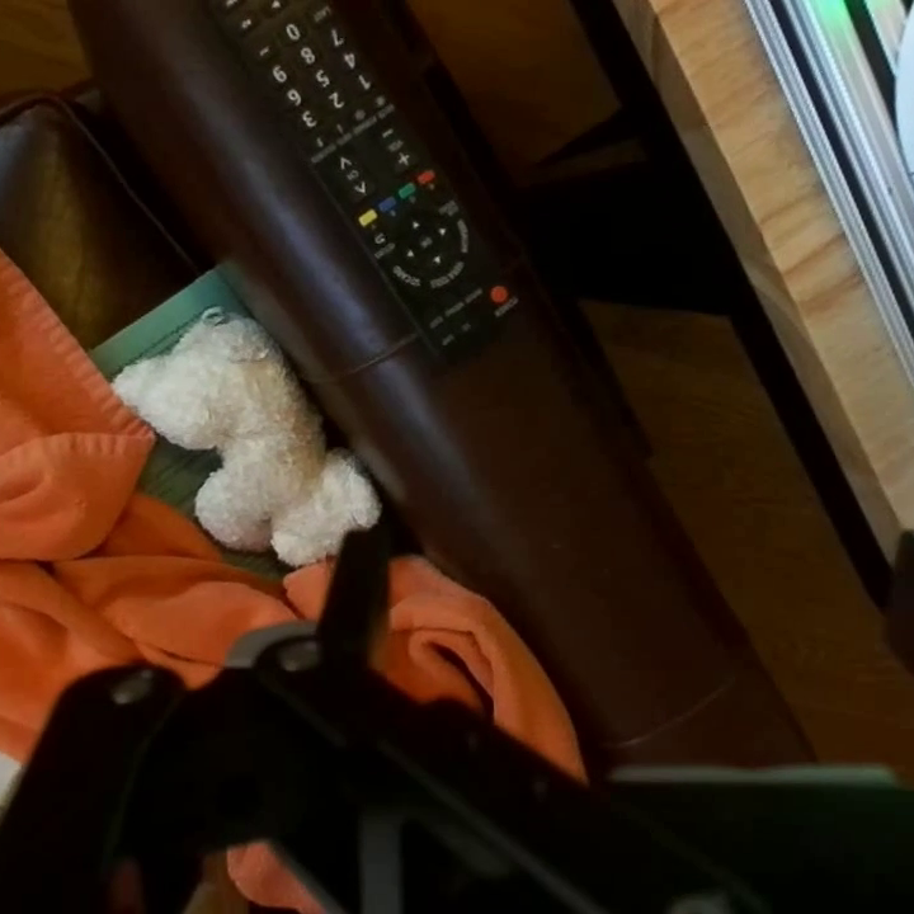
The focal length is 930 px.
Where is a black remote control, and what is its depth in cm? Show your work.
Position in the image: (389, 188)
Opposite edges: (324, 186), (409, 131)
Size in the image = sqrt((409 - 324)^2 + (186 - 131)^2) = 101 px
Physical size: about 4.5 cm
Depth = focal length * physical size / size in the image = 930 * 4.5 / 101 = 41.4 cm
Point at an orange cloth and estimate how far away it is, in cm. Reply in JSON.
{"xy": [45, 582], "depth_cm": 51.6}
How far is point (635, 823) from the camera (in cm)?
7.8
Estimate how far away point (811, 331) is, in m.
0.39
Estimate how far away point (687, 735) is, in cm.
52.4
